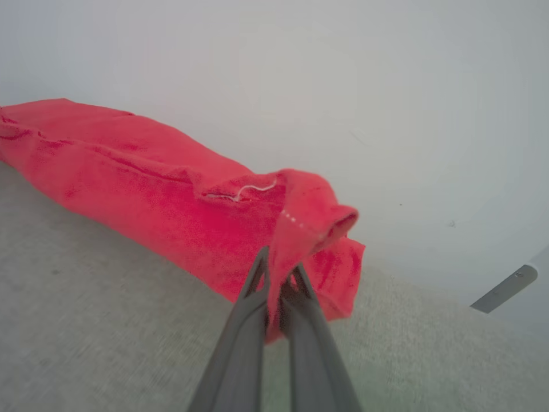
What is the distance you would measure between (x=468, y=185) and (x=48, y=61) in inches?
22.96

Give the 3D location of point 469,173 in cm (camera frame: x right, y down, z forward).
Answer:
(21.4, -3.6, 30.8)

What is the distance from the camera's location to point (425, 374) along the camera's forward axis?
0.609 ft

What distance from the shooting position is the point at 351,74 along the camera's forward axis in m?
0.287

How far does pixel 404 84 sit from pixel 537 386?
0.271 m

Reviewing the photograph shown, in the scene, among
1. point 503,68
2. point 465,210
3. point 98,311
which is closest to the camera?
point 98,311

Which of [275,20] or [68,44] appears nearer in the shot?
[275,20]

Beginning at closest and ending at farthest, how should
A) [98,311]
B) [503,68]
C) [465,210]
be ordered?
1. [98,311]
2. [503,68]
3. [465,210]

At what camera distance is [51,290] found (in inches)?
6.80

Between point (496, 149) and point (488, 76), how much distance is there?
75 millimetres

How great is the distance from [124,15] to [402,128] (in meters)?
0.343

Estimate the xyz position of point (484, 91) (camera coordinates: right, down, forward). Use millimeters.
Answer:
(196, -107, 258)

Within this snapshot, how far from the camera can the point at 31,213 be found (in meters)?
0.212

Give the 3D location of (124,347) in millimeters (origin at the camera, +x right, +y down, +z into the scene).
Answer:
(-84, 79, 158)

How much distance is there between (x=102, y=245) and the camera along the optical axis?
20.4cm

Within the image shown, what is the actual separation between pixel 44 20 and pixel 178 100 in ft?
0.695

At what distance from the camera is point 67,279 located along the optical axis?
180 mm

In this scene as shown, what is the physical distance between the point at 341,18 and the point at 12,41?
1.555 ft

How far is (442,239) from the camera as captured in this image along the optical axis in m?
0.370

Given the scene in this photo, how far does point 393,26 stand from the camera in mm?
251

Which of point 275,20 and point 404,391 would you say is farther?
point 275,20

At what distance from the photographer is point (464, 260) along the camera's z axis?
38.1 cm

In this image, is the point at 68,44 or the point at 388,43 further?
the point at 68,44
